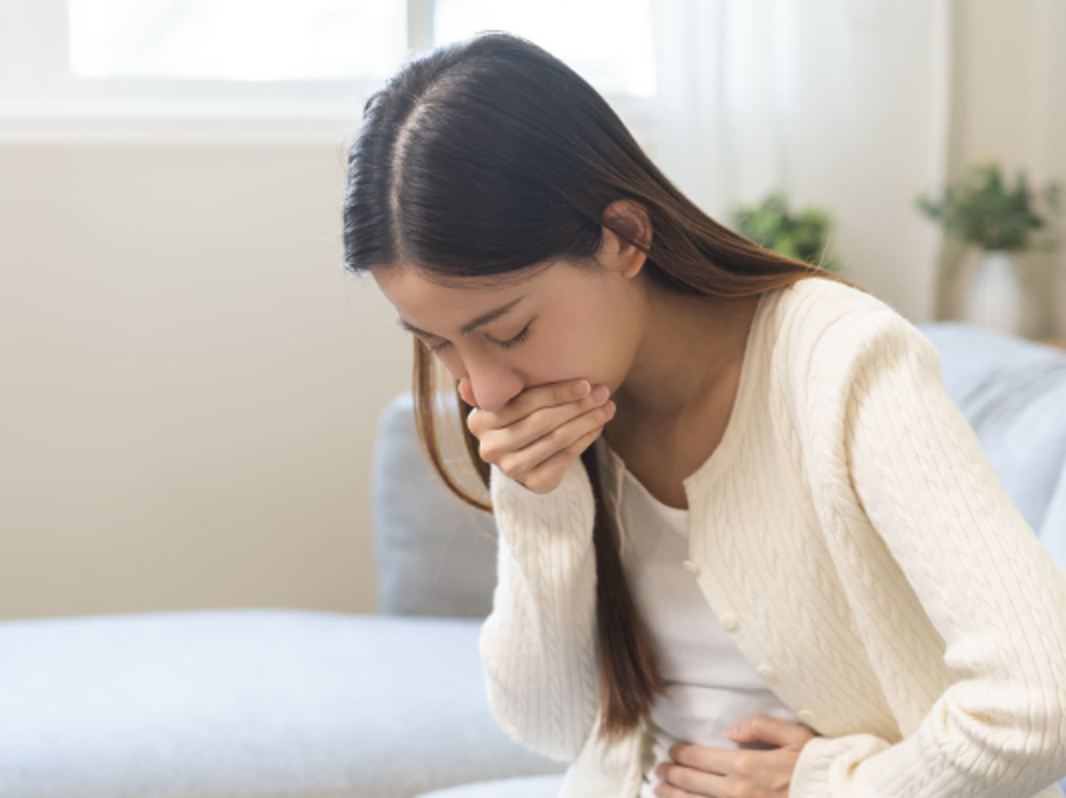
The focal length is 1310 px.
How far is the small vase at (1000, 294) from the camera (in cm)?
253.5
